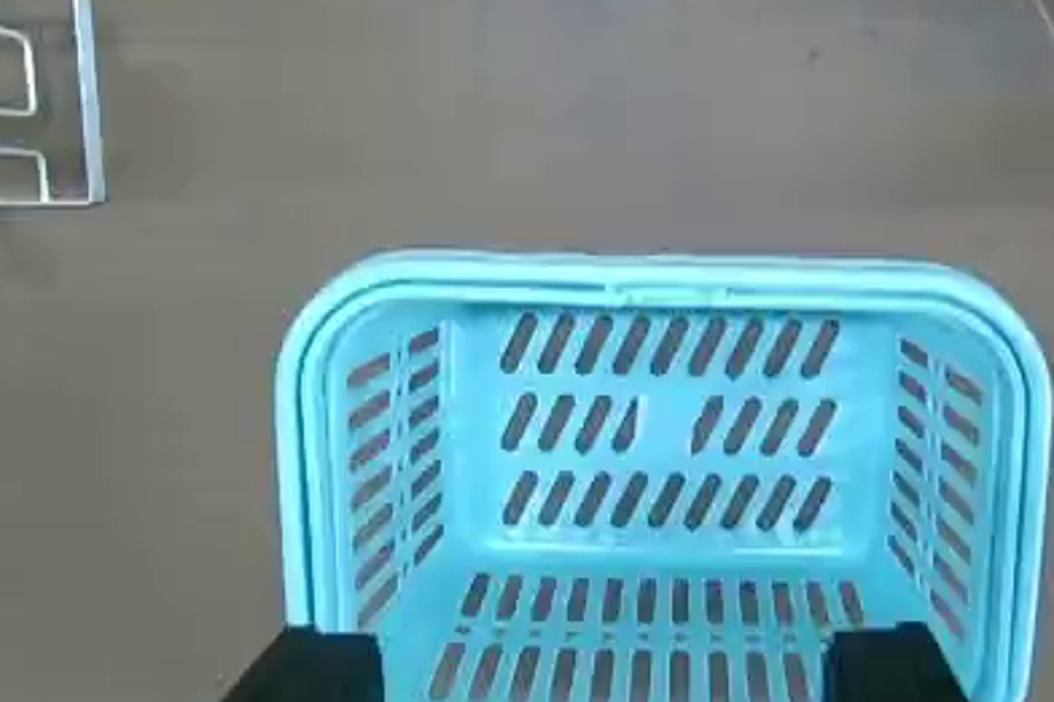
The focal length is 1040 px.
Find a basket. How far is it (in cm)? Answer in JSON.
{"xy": [600, 490], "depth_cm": 62.2}
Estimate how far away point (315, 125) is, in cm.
59.0
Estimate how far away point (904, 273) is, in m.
0.423
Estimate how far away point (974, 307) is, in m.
0.422
